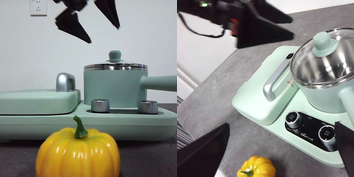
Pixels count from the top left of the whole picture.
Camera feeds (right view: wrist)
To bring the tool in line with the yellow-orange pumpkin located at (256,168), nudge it left.
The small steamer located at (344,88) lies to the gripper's right.
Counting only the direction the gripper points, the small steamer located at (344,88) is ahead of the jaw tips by 15.0 cm.
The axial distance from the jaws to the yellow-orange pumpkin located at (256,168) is 15.2 cm.
